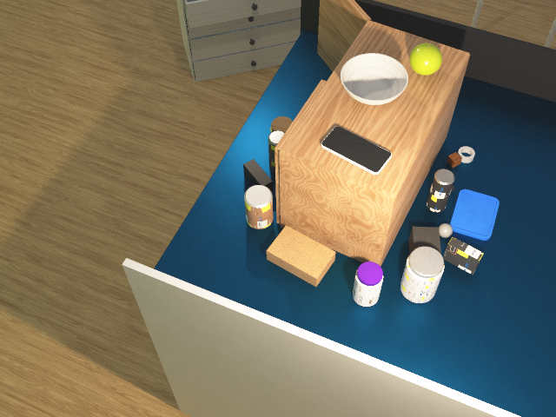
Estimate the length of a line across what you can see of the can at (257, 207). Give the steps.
True size ≈ 7.0 cm
Edges: (245, 207), (272, 207)
Size in the image = 272 − 245 = 27 px
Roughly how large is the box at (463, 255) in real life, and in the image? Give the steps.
True size ≈ 8.7 cm
Edges: (447, 247), (478, 264)
Size in the image = √((478 − 447)² + (264 − 247)²) = 35 px
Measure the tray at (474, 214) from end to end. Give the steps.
True size ≈ 11.0 cm
Edges: (454, 208), (494, 220)
Size in the image = √((494 − 454)² + (220 − 208)²) = 42 px
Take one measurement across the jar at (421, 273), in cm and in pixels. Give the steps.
True size ≈ 8.5 cm
Edges: (405, 268), (439, 280)
Size in the image = √((439 − 405)² + (280 − 268)²) = 36 px
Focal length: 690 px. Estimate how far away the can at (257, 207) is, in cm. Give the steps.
Depth = focal length × true size / size in the image = 690 × 7.0 / 27 = 178.9 cm
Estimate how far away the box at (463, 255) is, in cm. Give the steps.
Depth = focal length × true size / size in the image = 690 × 8.7 / 35 = 171.5 cm
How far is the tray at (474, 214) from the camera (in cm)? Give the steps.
Depth = focal length × true size / size in the image = 690 × 11.0 / 42 = 180.7 cm
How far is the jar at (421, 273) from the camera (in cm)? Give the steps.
Depth = focal length × true size / size in the image = 690 × 8.5 / 36 = 162.9 cm
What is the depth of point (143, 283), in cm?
167.1
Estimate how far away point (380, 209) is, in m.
1.582
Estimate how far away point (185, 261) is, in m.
1.808
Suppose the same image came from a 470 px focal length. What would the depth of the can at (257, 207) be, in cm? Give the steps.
Depth = focal length × true size / size in the image = 470 × 7.0 / 27 = 121.9 cm
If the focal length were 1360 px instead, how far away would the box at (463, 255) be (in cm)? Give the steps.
Depth = focal length × true size / size in the image = 1360 × 8.7 / 35 = 338.1 cm
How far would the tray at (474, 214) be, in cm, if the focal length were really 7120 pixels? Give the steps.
Depth = focal length × true size / size in the image = 7120 × 11.0 / 42 = 1864.8 cm
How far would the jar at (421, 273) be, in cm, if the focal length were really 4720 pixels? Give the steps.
Depth = focal length × true size / size in the image = 4720 × 8.5 / 36 = 1114.4 cm
